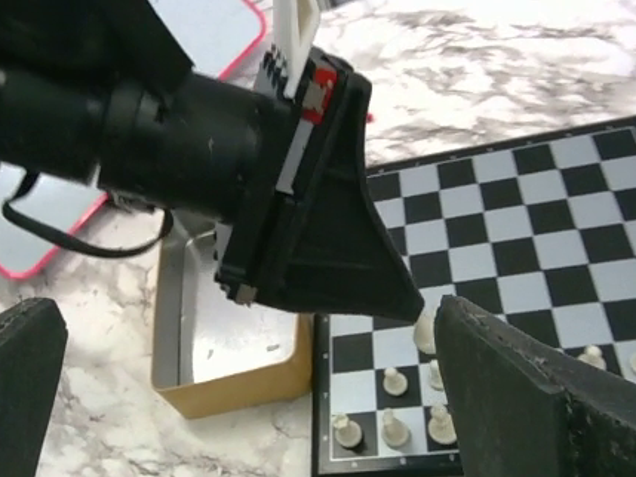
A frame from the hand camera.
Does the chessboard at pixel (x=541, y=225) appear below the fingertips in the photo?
No.
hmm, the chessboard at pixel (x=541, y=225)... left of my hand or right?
Right.
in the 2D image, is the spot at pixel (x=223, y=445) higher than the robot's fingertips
No.
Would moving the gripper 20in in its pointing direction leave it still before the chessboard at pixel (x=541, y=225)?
No.
